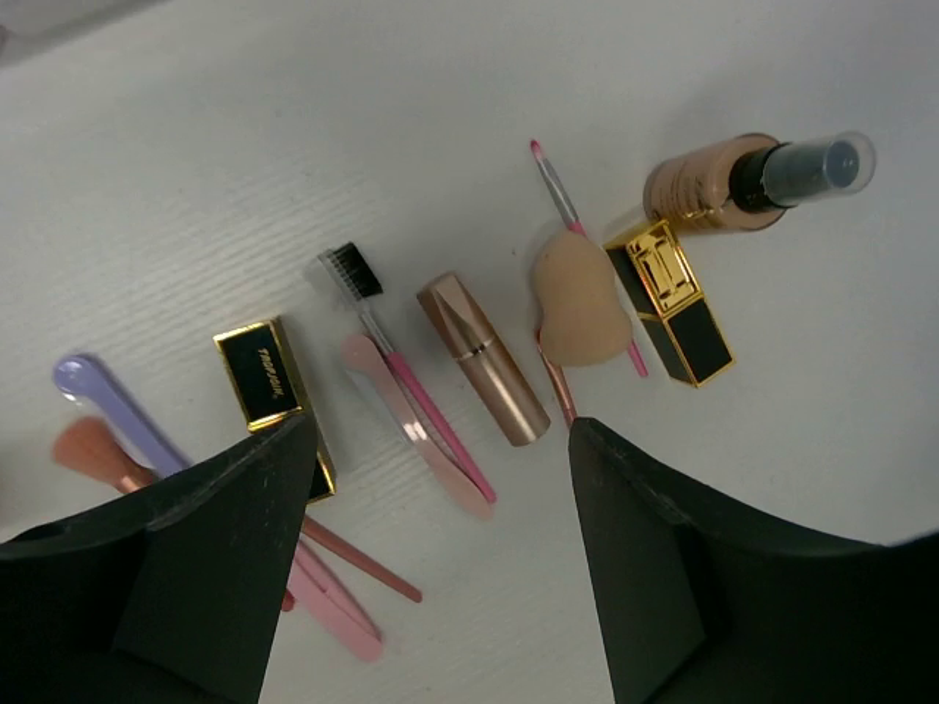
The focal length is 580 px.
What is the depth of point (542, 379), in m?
0.26
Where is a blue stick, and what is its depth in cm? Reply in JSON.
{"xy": [103, 396], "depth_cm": 22.3}
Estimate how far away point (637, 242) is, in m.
0.24
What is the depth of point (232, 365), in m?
0.21
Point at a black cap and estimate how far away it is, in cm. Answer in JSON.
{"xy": [734, 179], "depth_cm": 20.8}
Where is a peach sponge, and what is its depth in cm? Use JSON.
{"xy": [575, 305], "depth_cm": 22.8}
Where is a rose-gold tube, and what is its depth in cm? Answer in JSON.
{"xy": [484, 360], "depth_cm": 23.8}
